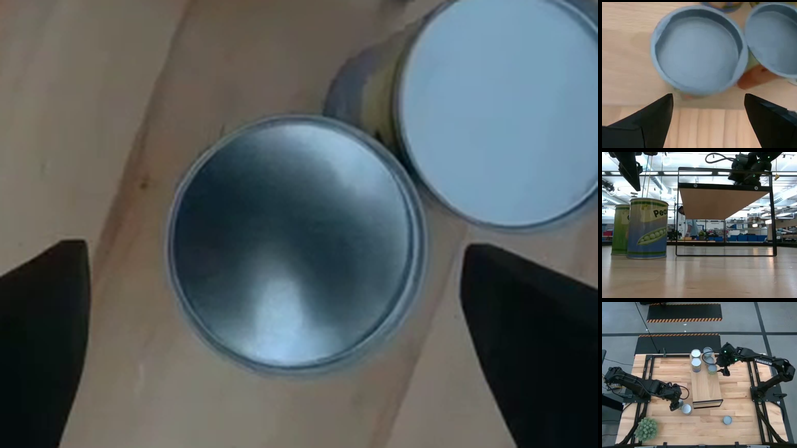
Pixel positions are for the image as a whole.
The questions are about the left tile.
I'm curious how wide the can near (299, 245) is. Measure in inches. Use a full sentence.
To grasp the can near (299, 245), the gripper must open about 2.7 in.
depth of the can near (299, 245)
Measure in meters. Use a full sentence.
Along the camera's viewing axis, the can near (299, 245) is 0.174 m out.
